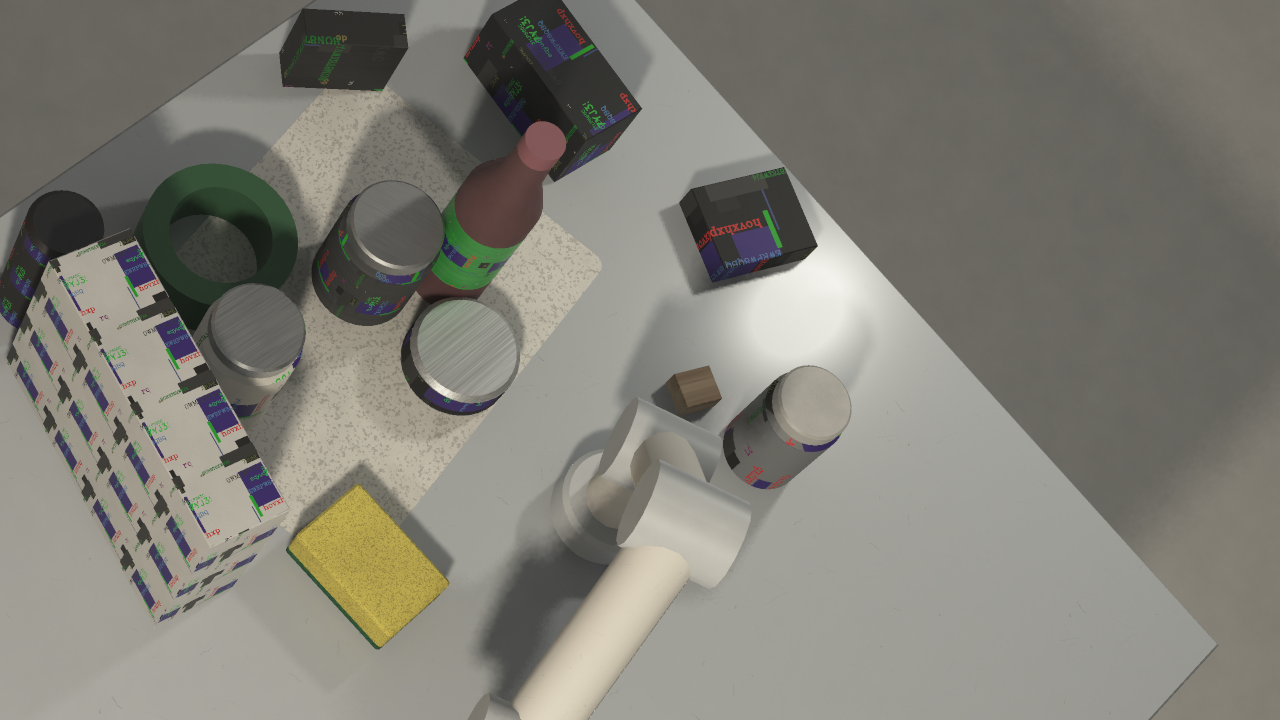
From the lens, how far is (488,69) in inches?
88.05

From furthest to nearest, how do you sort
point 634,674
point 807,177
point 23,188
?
point 807,177, point 23,188, point 634,674

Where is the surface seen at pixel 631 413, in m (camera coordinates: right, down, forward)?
(-0.006, 0.038, 2.029)

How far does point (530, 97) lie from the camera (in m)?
2.210

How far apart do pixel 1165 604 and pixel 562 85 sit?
2.096 ft

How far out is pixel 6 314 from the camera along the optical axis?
79.81 inches

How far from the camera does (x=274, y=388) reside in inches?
78.35

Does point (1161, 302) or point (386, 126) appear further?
point (1161, 302)

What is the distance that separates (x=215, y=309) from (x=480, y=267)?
0.737 ft

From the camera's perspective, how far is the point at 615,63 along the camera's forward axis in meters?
2.308

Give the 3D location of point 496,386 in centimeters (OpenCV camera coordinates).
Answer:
(-10.6, 2.0, 211.8)

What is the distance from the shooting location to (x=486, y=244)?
81.29 inches

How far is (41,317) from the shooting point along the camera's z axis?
1.931 meters

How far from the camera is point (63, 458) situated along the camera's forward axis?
2007 millimetres

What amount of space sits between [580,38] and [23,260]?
0.491 m

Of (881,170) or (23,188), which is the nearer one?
(23,188)

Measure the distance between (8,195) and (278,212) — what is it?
3.607 ft
